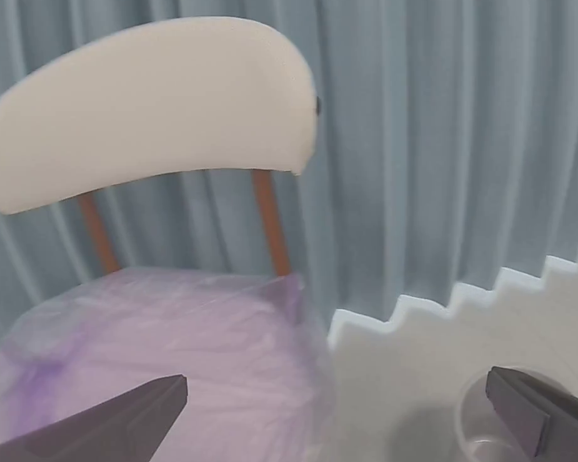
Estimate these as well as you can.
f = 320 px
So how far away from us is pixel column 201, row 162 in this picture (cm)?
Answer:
40.8 centimetres.
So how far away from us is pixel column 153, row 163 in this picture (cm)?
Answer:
41.9 centimetres.
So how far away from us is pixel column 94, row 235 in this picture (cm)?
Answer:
52.1 centimetres.
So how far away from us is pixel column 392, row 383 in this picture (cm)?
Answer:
75.4 centimetres.
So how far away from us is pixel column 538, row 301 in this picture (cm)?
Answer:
86.2 centimetres.
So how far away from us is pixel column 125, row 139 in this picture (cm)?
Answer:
39.6 centimetres.
